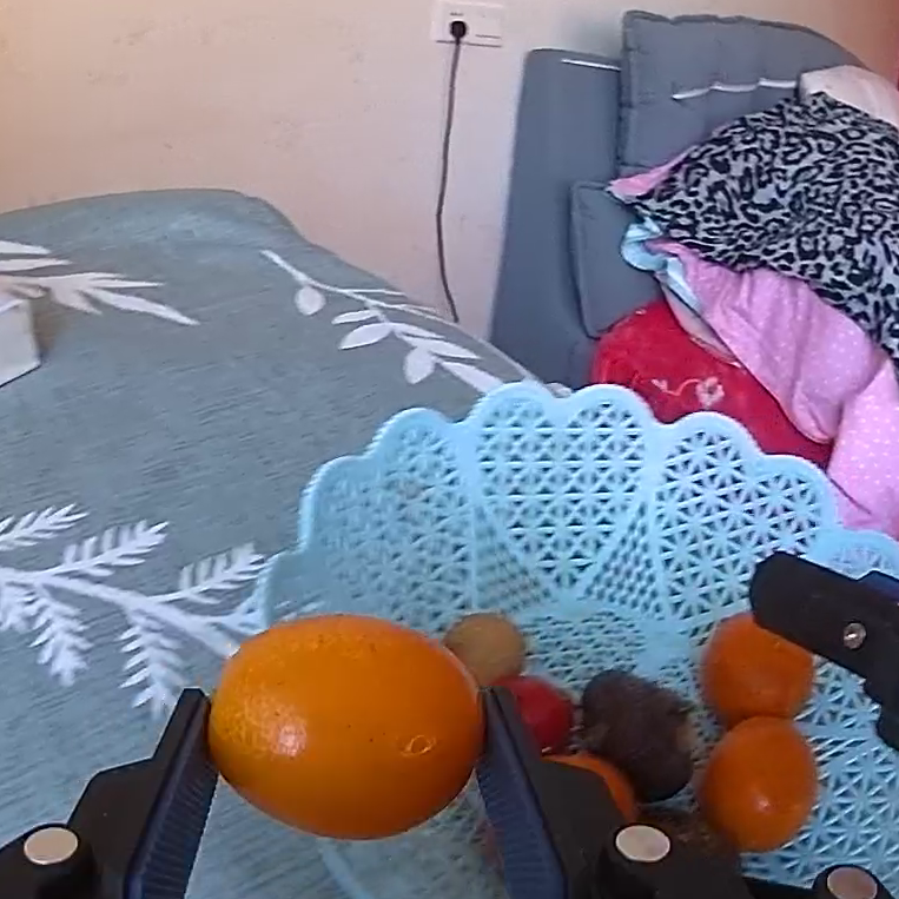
Give your best guess for how wide the small smooth orange citrus fruit near (343,724) is. Reply in plain English. Answer: Around 4.2 cm across.
Calculate the distance from the small smooth orange citrus fruit near (343,724) to the basket near (619,533). Reply in plain English. Answer: Just about 18.5 cm.
Which is nearer in depth, the basket or the brown kiwi-like fruit near (487,645)? Reply in plain English. Answer: The brown kiwi-like fruit is closer to the camera.
Tell which is farther away: the small red fruit near (546,708) or the small smooth orange citrus fruit near (343,724). Reply in plain English. Answer: The small red fruit is further away.
